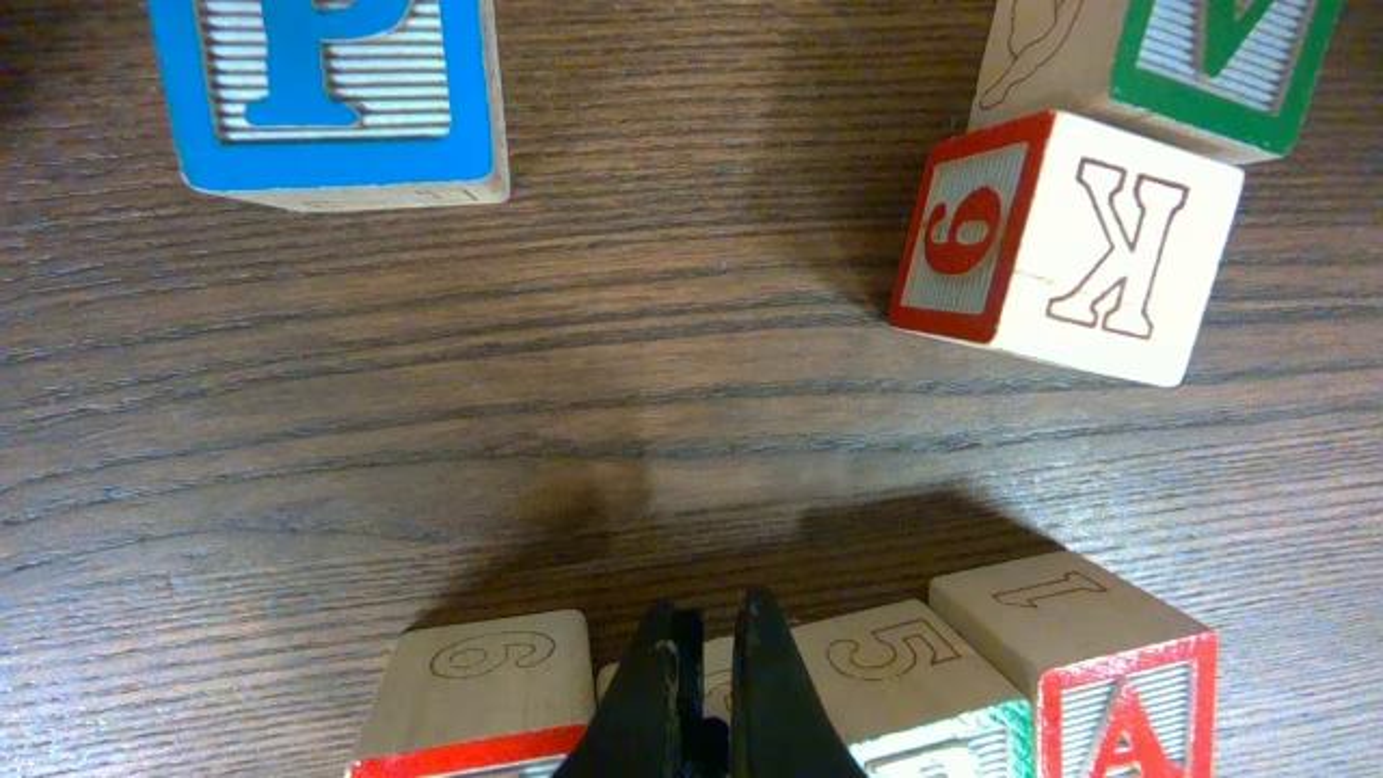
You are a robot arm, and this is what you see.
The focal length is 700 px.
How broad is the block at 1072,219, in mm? Approximately 30 millimetres.
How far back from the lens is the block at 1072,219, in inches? It's 3.4 inches away.
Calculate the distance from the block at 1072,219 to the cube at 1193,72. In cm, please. Around 2.4 centimetres.
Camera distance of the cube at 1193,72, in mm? I'd estimate 87 millimetres.
